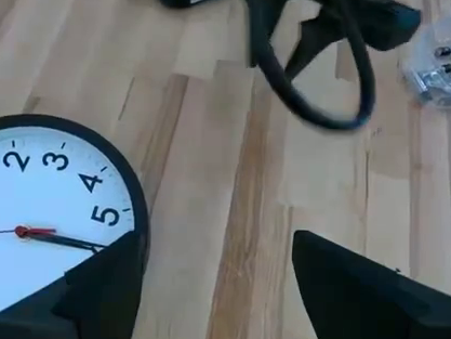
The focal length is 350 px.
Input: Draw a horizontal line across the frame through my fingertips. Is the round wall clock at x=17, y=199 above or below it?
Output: above
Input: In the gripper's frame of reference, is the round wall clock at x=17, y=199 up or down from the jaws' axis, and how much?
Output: 5.3 centimetres down
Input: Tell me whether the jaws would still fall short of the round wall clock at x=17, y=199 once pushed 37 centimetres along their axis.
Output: nope
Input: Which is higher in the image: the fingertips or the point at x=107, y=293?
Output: the fingertips
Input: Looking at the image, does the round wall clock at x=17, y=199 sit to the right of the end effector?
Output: nope
